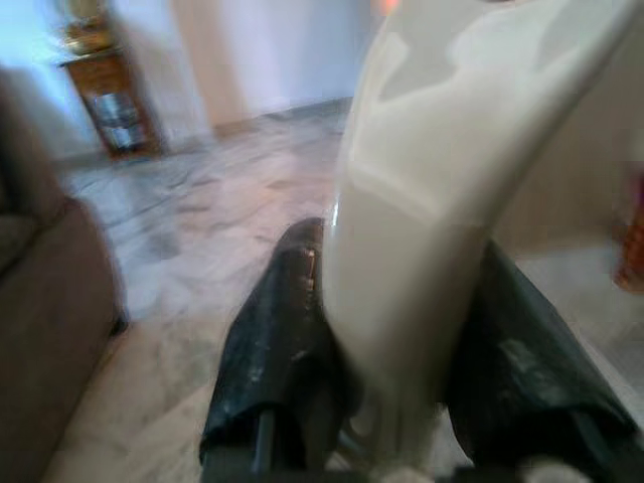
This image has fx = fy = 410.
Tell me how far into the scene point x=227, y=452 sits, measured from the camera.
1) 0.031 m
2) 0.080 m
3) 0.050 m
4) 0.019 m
2

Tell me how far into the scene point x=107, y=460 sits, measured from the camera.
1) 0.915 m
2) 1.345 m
1

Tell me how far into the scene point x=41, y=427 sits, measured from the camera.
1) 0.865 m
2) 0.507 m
1

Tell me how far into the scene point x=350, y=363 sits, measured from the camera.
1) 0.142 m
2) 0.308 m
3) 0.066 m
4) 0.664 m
3

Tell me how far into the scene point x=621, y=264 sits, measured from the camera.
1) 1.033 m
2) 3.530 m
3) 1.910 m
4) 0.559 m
1

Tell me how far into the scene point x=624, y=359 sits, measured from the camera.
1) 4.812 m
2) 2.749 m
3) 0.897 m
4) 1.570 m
3

